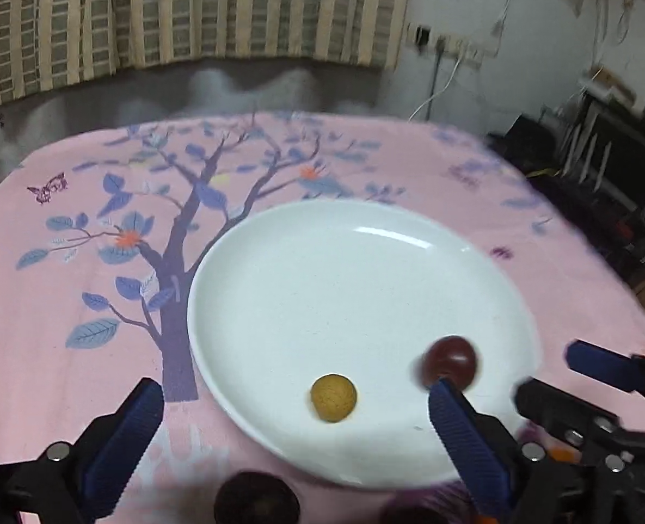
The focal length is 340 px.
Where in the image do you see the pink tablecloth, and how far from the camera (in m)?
(28, 346), 0.172 m

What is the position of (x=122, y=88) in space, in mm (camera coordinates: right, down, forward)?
(-570, -529, 763)

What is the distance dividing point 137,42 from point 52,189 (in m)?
0.52

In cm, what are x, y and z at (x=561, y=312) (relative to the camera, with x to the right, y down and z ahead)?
(25.6, 4.7, 28.6)

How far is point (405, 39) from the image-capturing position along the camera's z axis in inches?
35.86

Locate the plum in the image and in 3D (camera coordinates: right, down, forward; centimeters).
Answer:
(450, 362), at (7.8, 5.9, 18.4)

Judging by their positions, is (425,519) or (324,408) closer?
(425,519)

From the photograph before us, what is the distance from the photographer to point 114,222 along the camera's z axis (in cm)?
29.4

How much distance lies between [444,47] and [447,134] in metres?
0.60

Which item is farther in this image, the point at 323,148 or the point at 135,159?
the point at 323,148

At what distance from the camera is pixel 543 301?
29.5 centimetres

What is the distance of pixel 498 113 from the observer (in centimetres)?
113.7

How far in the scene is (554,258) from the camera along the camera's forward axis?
357 mm

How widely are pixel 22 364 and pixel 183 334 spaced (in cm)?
13.3

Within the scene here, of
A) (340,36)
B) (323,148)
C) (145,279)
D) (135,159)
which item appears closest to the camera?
(145,279)

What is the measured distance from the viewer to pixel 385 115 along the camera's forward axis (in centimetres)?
108.1

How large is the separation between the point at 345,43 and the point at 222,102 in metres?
0.40

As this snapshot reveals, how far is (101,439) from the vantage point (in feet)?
0.21

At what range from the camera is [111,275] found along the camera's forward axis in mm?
243
